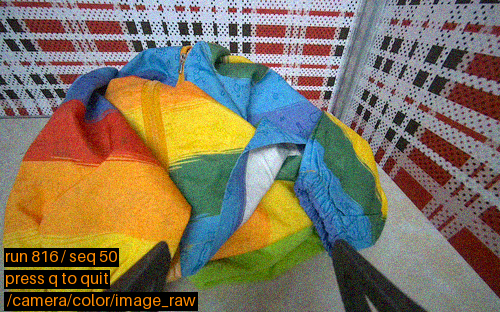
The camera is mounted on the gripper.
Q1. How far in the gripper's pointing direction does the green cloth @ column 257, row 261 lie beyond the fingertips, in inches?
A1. 1.5 inches

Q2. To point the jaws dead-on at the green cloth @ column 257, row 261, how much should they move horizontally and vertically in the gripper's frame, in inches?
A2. 0.2 inches right, 2.6 inches down

